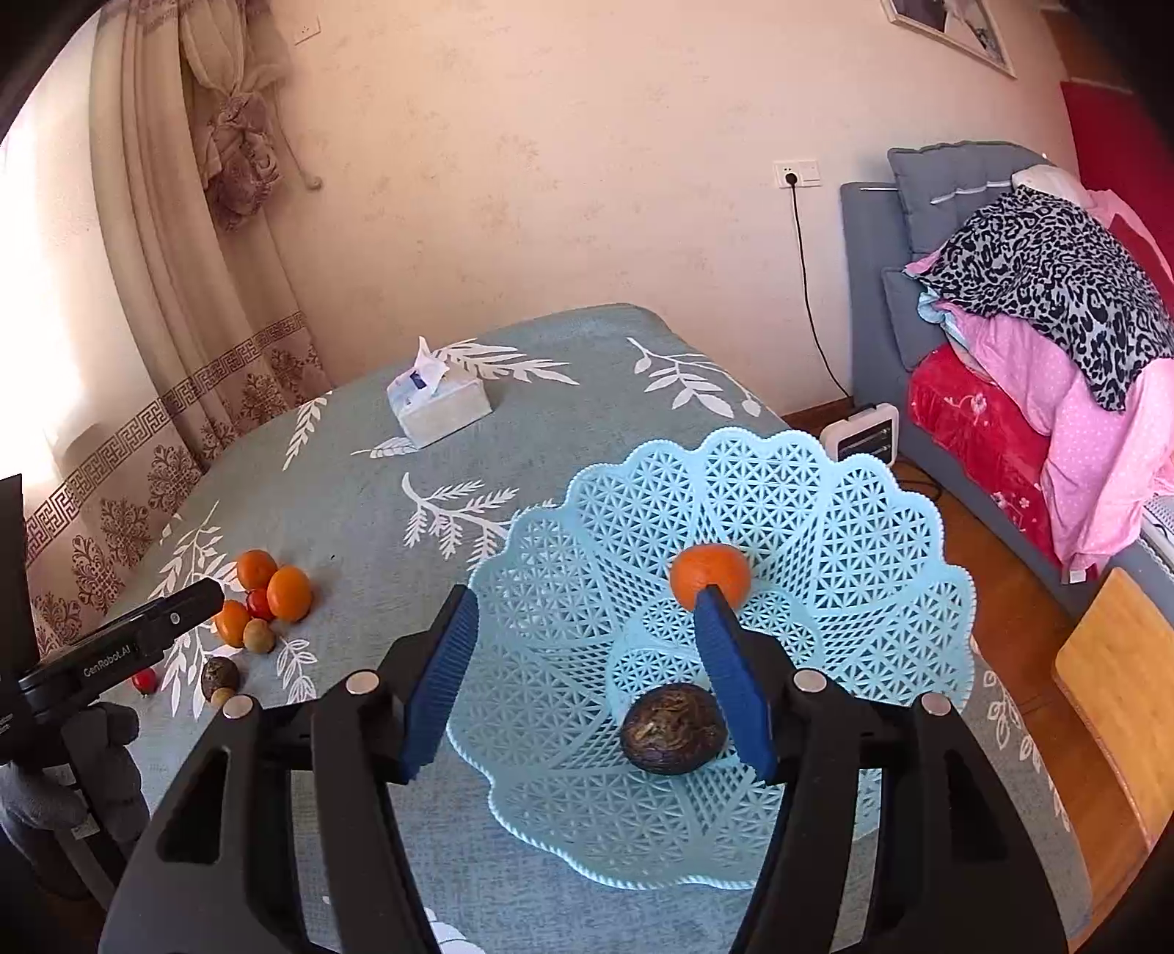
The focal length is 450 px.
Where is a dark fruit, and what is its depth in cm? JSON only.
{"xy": [674, 726], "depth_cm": 14.9}
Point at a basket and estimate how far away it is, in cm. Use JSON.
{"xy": [585, 627], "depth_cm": 22.4}
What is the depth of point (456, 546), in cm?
31.1
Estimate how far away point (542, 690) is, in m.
0.190
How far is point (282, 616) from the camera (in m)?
0.271
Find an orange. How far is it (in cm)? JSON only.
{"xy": [703, 564], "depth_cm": 19.7}
